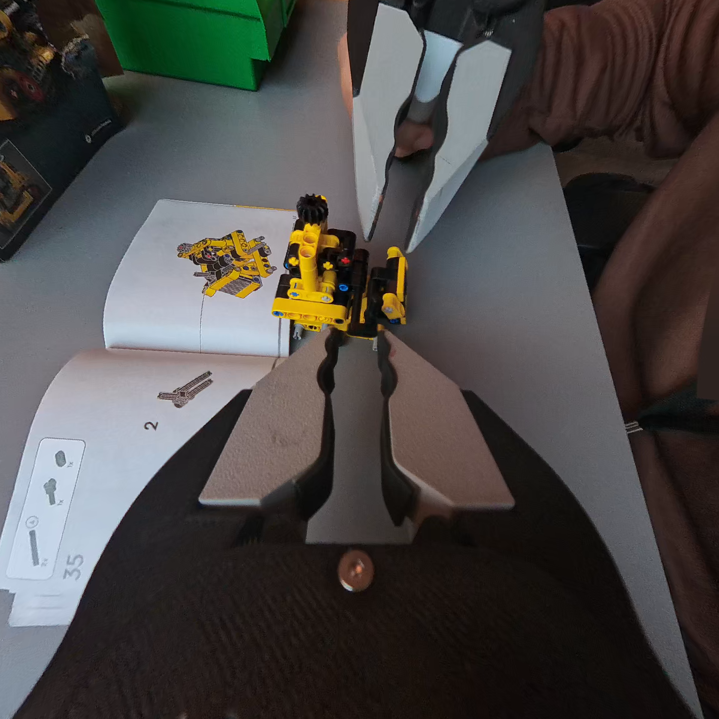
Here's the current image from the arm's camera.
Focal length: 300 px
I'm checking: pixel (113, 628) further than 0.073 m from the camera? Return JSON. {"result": false}
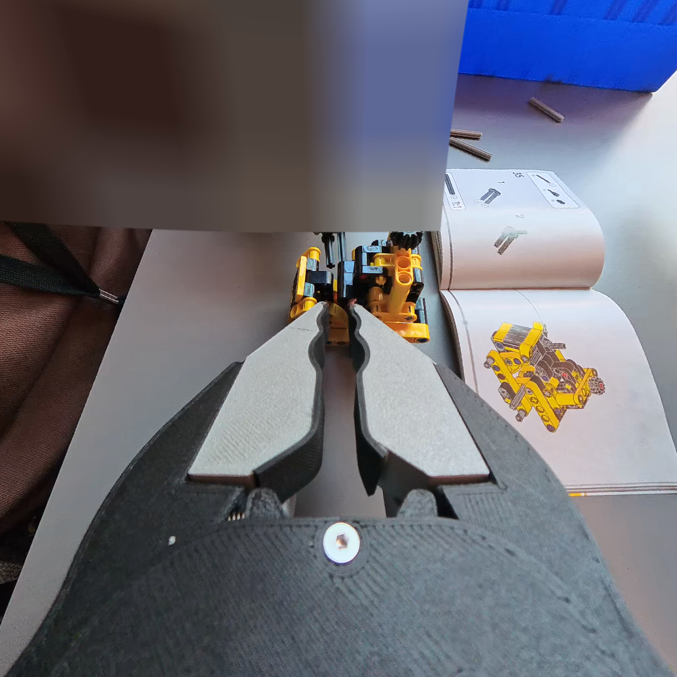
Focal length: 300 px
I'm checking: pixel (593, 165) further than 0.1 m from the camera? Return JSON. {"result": true}
